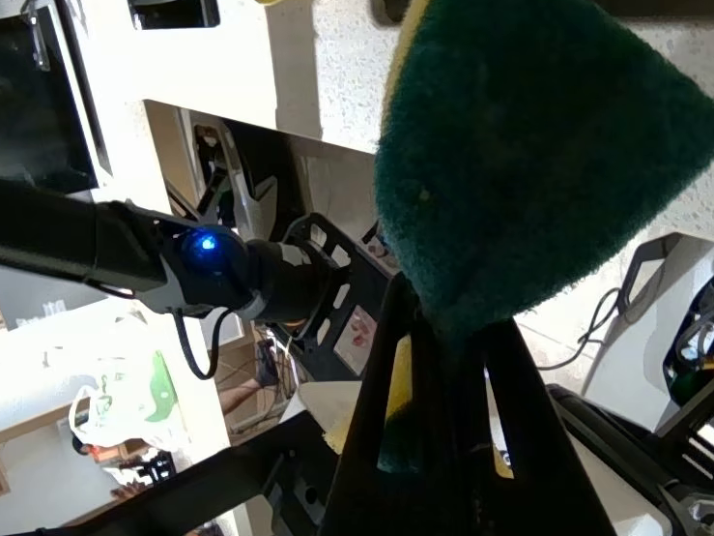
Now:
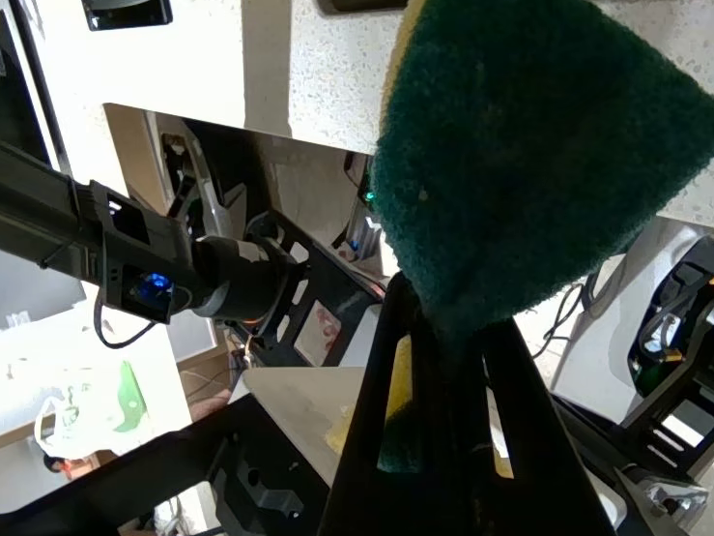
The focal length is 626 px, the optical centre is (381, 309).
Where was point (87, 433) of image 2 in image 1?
[119, 422]
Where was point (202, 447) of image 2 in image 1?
[259, 463]
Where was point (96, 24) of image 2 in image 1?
[141, 23]
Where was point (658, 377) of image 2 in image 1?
[694, 385]
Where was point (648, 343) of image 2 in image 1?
[685, 351]
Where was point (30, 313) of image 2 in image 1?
[66, 302]
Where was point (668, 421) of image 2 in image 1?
[704, 430]
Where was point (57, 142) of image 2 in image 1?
[96, 134]
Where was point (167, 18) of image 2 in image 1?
[211, 20]
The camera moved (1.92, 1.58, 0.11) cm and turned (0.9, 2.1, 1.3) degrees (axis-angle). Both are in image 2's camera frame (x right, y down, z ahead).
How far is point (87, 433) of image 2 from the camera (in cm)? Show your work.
Match in image 1: (119, 422)
Lens distortion: small
Without the rotation = (119, 422) rotated by (-0.9, -2.1, -1.3) degrees = (94, 440)
Parallax in x = 94 - 87 = 7 px, too small to triangulate
Estimated depth ≈ 158.2 cm
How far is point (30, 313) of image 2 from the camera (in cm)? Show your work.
Match in image 1: (66, 302)
Lens distortion: small
Without the rotation = (66, 302) rotated by (-0.9, -2.1, -1.3) degrees = (37, 319)
Parallax in x = 37 - 30 = 7 px, too small to triangulate
Estimated depth ≈ 173.1 cm
